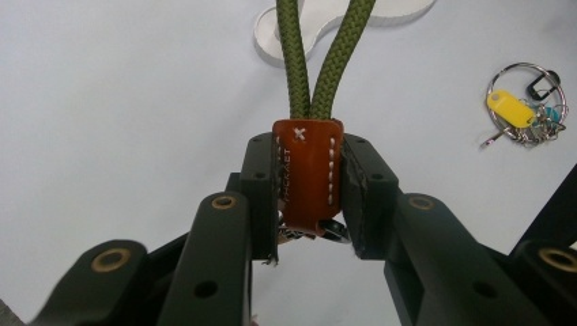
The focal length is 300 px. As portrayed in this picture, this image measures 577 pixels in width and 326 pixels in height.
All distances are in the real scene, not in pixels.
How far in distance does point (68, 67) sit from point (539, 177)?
1.509ft

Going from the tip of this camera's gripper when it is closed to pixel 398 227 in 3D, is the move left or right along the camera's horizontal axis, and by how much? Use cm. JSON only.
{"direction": "right", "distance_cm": 2.3}

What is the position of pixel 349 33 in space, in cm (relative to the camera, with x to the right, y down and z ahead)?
(1.9, -4.2, 9.4)

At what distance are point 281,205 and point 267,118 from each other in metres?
0.181

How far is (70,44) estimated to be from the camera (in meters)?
0.256

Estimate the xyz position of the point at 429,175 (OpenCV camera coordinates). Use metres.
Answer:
(0.135, 0.012, 0.283)

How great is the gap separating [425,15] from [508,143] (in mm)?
159

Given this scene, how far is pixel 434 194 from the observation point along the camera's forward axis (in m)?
0.281

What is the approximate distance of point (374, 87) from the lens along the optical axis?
0.951ft

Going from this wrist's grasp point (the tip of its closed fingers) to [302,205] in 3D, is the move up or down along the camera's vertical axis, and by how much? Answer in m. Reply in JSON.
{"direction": "down", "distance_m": 0.019}

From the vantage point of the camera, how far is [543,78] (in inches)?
12.57

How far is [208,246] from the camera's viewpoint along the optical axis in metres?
0.061

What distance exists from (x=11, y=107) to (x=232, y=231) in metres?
0.285

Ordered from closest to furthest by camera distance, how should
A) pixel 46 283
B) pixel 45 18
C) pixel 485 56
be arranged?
pixel 46 283
pixel 45 18
pixel 485 56

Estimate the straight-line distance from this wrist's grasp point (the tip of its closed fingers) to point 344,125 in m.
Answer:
0.181

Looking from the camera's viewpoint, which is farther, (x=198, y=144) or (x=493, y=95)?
(x=493, y=95)

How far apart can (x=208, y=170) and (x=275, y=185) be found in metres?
0.181

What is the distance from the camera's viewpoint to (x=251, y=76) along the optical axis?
0.274 meters

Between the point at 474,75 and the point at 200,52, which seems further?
the point at 474,75

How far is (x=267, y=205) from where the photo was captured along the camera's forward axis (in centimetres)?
7.9

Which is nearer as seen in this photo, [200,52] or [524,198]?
[200,52]

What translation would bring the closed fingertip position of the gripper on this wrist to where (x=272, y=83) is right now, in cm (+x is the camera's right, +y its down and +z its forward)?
(-1.9, -7.0, 16.8)

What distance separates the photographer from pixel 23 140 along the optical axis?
239mm

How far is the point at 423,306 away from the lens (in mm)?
59

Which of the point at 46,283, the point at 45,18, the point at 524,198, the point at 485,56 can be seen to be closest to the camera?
the point at 46,283

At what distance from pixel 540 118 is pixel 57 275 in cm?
45.9

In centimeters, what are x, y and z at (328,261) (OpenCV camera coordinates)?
(3.5, 8.6, 25.7)
